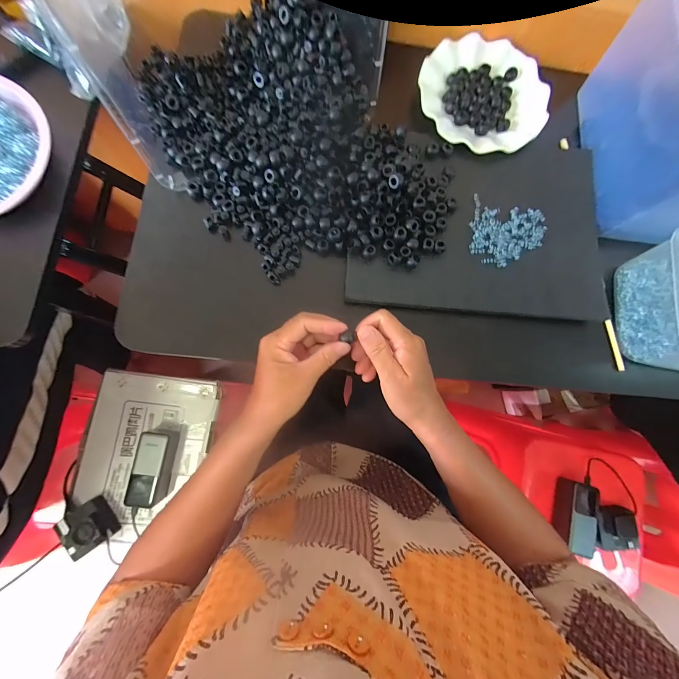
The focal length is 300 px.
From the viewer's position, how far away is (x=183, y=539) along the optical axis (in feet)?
0.92

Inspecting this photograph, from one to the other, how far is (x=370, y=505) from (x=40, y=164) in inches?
20.71

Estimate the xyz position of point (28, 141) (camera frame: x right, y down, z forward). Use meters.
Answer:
(-0.372, -0.237, 0.355)

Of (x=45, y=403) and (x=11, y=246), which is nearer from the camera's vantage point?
(x=11, y=246)

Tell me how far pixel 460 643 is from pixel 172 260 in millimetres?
437

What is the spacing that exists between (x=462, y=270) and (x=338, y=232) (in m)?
0.17

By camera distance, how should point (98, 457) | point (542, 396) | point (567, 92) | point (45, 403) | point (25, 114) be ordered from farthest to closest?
1. point (542, 396)
2. point (98, 457)
3. point (45, 403)
4. point (567, 92)
5. point (25, 114)

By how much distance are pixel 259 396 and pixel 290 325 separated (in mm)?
75

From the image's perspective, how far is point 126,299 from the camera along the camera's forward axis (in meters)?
0.34

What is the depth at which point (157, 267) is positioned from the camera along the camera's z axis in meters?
0.36

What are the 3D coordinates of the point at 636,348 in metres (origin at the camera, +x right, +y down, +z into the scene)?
(0.379, 0.011, 0.379)

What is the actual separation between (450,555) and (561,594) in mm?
99

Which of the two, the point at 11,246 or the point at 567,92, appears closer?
the point at 11,246

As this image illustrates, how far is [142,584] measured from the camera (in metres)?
0.26

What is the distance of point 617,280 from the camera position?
40.0cm

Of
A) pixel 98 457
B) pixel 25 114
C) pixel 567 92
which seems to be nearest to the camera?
pixel 25 114

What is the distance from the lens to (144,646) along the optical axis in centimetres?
20.3

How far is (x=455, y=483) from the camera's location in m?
0.31

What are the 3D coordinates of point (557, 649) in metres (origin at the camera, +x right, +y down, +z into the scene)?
(0.131, 0.187, 0.179)

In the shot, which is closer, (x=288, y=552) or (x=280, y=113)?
(x=288, y=552)

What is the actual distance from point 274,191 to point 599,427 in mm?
1378

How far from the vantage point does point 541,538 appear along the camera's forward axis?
0.29 meters

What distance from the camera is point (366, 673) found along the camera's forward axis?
0.534ft
